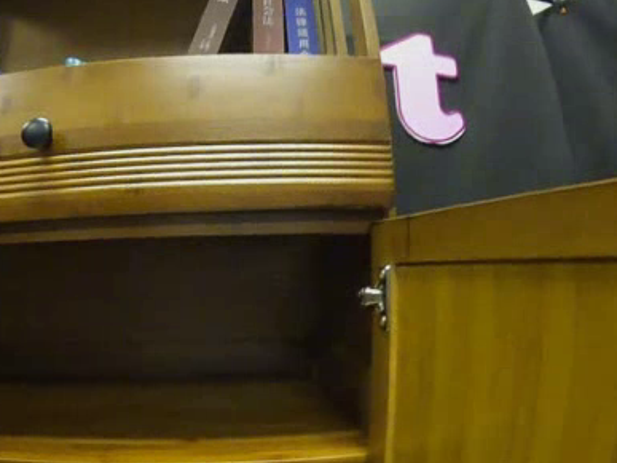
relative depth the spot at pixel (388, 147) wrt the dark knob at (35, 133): 2.6 inches
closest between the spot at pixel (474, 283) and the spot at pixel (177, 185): the spot at pixel (474, 283)
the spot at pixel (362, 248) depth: 18.9 inches
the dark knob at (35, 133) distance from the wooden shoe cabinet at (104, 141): 2.3 inches
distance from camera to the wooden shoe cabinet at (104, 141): 15.3 inches
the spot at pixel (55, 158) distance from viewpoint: 15.0 inches
